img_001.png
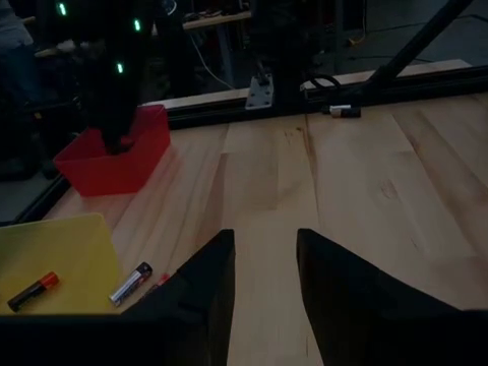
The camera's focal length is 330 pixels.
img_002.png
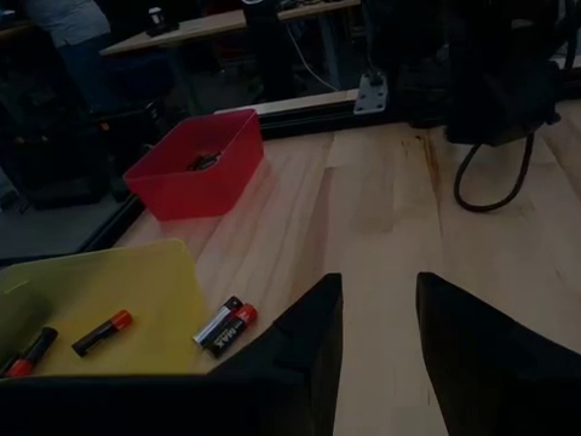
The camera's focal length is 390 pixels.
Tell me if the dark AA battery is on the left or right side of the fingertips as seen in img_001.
Left

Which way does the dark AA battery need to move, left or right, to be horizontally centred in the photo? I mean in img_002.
Right

